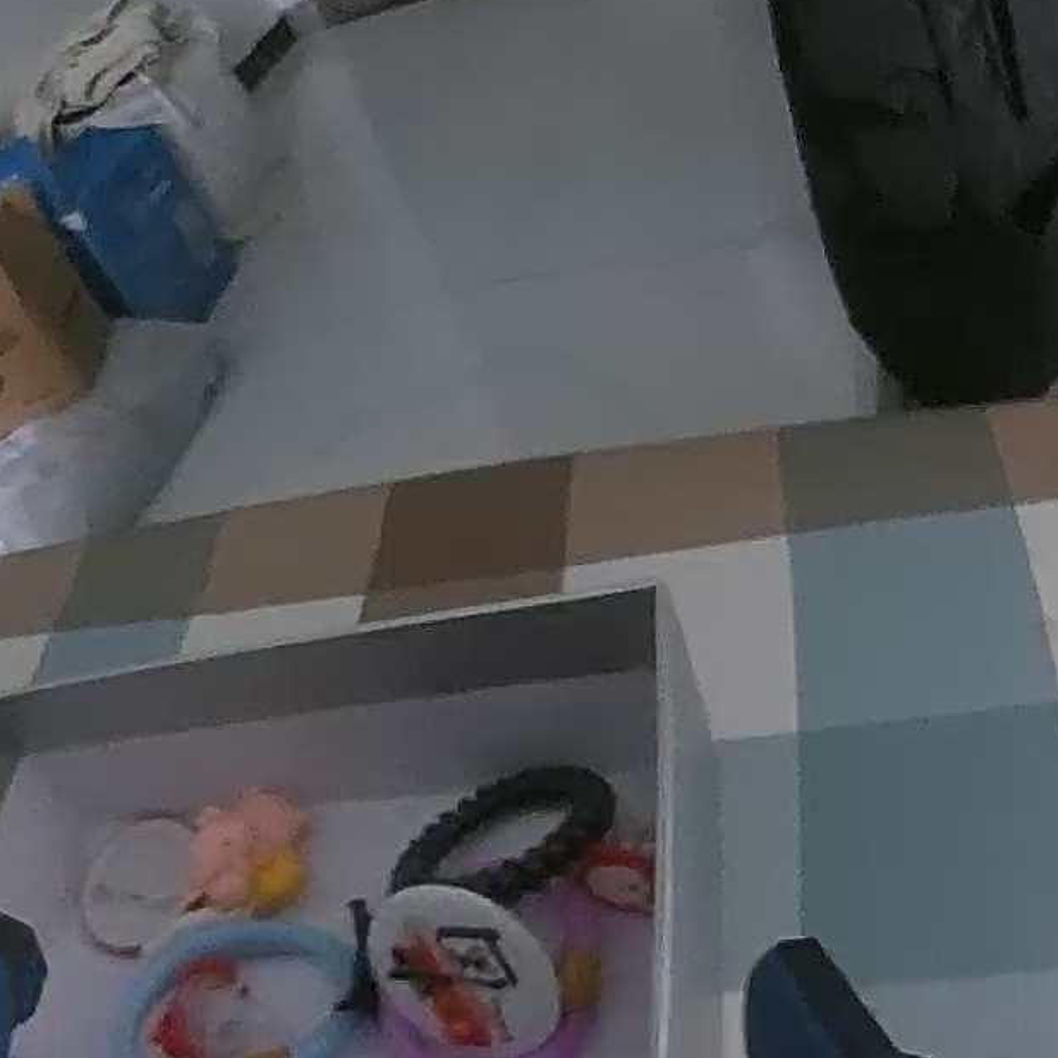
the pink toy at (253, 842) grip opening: 0.03 m
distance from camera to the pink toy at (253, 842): 0.25 m
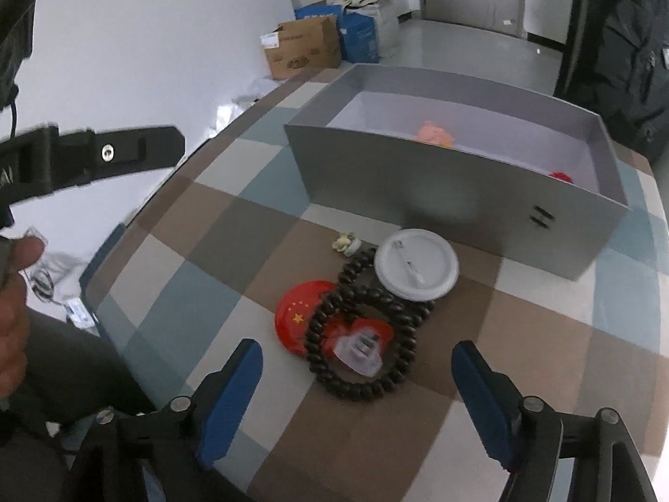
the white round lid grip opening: 0.04 m
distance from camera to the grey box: 0.12 m
